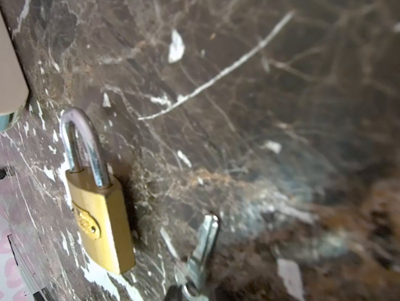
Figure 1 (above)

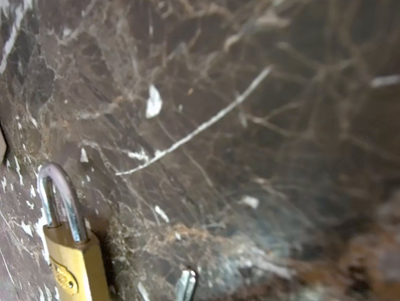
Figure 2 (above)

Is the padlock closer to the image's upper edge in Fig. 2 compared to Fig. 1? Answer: No.
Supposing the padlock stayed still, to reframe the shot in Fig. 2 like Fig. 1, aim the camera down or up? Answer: Down.
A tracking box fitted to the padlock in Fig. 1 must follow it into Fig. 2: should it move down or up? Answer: Down.
